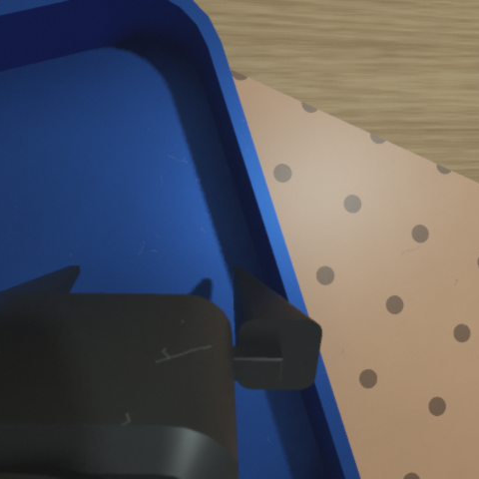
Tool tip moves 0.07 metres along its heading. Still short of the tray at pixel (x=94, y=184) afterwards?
No
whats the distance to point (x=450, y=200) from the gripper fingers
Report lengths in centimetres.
16.4 centimetres
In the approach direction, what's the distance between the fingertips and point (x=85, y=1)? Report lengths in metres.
0.038 metres
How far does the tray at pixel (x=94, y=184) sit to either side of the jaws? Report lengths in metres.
Left 0.034 metres
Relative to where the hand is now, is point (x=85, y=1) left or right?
Left
